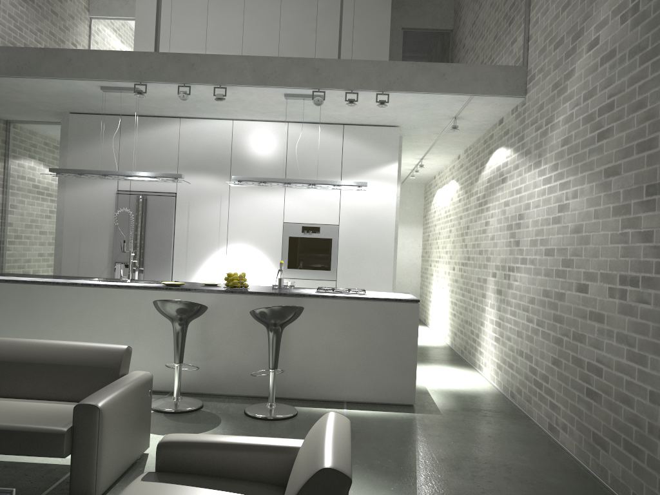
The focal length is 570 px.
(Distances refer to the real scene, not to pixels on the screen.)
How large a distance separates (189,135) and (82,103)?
4.19ft

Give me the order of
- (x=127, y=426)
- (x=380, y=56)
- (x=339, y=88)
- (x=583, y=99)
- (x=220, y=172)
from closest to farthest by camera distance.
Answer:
(x=127, y=426), (x=583, y=99), (x=339, y=88), (x=220, y=172), (x=380, y=56)

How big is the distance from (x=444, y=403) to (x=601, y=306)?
207 cm

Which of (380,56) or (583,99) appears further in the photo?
(380,56)

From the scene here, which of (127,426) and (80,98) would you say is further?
(80,98)

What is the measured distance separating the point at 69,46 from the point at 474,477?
9.34 metres

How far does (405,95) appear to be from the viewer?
19.0 ft

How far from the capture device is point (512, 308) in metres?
5.74

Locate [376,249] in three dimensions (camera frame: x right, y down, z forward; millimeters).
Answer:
(577, 20, 7153)

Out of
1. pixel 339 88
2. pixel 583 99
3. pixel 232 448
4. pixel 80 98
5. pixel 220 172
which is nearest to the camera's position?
pixel 232 448

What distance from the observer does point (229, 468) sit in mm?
2435

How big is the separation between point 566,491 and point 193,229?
5193mm

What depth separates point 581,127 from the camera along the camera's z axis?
13.9 feet

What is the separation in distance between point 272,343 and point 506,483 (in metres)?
2.10

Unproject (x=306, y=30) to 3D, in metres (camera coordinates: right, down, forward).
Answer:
(-0.38, -3.54, 9.34)

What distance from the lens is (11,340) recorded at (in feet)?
12.2

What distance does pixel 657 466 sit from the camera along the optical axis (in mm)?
3028

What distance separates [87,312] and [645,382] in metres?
4.55

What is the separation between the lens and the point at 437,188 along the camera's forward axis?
1100 cm

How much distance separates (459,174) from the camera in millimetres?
8822

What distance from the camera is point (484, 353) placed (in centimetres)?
679

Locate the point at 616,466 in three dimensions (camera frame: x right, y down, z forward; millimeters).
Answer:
(1737, 1330, 3465)

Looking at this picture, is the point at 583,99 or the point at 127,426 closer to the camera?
the point at 127,426
